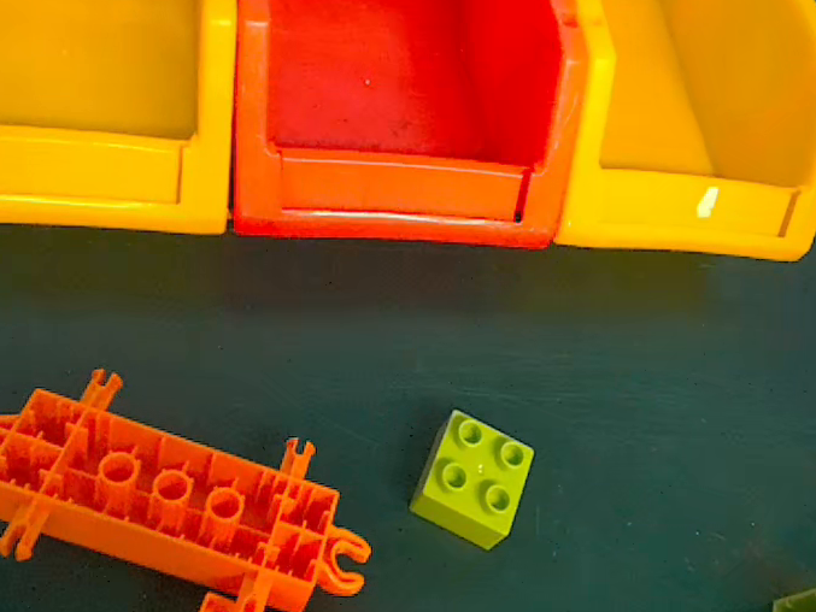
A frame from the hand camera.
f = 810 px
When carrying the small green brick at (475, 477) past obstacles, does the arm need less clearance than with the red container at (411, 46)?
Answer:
yes
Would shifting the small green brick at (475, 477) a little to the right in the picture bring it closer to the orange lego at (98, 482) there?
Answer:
no
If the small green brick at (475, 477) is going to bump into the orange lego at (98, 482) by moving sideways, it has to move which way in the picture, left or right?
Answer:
left
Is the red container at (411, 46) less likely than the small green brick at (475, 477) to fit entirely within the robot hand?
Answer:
yes
